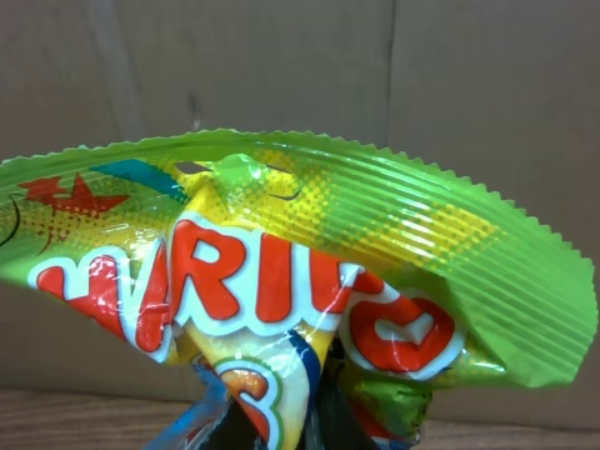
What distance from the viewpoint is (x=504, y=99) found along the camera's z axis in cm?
19.4

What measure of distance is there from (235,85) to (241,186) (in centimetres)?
13.9

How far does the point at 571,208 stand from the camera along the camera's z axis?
218 mm

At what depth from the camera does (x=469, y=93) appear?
19.5cm

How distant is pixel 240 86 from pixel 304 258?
153 mm

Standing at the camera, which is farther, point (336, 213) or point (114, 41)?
point (114, 41)

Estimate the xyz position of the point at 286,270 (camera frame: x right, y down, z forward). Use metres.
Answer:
(-0.002, 0.008, 0.073)

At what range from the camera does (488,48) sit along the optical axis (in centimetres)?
18.4

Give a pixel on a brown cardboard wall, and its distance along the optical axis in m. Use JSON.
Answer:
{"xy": [515, 101], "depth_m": 0.194}

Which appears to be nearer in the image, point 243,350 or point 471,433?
point 243,350

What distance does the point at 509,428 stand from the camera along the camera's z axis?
29.1cm

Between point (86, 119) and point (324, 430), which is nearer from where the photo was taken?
point (324, 430)

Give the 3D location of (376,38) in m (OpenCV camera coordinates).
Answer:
(0.035, -0.086, 0.186)

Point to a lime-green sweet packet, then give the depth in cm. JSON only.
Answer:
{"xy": [266, 250], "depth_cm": 7.4}

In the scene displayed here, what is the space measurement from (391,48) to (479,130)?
0.197ft

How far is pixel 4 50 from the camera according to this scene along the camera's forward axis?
0.671 feet

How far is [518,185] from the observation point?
0.215m

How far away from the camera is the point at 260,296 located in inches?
2.82
